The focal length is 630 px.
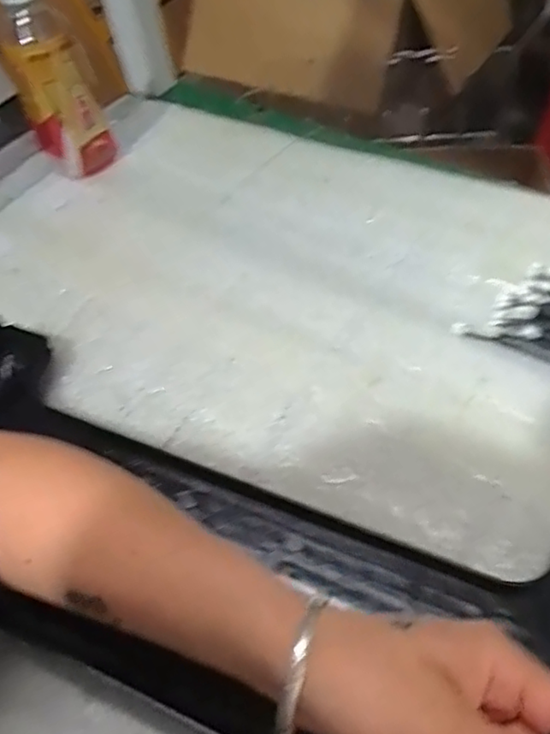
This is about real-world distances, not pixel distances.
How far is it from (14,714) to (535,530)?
332 mm

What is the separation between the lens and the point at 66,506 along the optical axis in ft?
0.977

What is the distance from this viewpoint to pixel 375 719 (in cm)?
22.1

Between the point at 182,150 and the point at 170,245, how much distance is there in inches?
5.40

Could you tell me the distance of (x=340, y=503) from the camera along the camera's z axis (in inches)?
16.88

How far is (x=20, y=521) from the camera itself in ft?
0.974

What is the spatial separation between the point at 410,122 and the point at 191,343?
0.888m

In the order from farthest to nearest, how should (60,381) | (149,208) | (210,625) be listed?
(149,208) > (60,381) > (210,625)

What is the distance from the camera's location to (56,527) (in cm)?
29.6

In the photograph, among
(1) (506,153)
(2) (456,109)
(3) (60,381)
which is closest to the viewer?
(3) (60,381)

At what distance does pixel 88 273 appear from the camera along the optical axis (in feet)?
1.896

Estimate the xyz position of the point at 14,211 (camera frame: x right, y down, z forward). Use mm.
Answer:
(-257, -154, 636)

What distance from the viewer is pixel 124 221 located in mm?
615

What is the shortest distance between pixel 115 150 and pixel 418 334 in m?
0.379

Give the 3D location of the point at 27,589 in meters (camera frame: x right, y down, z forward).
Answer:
(-0.115, 0.104, 0.304)

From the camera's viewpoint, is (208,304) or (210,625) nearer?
(210,625)

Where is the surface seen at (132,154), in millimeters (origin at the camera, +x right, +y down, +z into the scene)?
(-151, -226, 676)

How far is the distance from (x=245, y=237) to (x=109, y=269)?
0.126 meters

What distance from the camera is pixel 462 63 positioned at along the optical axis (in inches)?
66.42

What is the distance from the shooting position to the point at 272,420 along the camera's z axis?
46.8cm

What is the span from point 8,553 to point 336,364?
0.272m

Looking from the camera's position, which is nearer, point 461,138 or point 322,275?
point 322,275

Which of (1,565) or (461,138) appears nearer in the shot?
(1,565)
